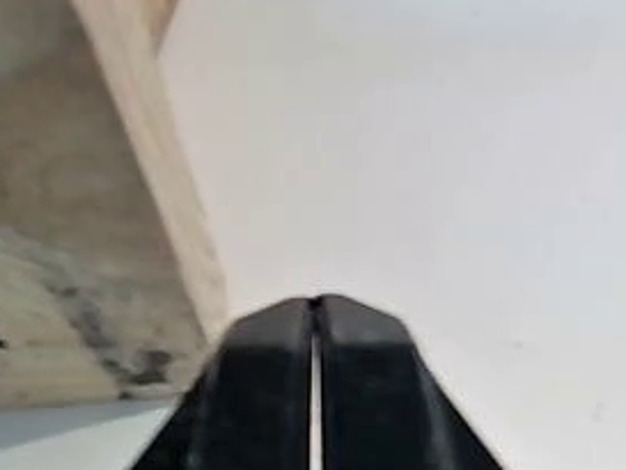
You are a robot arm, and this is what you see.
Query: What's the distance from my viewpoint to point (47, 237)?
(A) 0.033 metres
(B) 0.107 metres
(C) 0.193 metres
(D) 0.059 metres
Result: (B)
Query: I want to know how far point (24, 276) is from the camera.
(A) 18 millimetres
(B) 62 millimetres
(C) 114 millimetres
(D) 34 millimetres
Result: (C)
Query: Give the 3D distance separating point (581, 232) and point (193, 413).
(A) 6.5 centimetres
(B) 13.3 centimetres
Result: (B)
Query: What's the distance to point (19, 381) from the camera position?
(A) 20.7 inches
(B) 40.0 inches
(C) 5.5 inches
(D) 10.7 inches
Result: (C)
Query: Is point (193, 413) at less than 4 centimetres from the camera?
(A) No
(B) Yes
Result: (A)
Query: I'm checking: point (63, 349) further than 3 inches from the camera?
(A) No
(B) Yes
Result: (B)
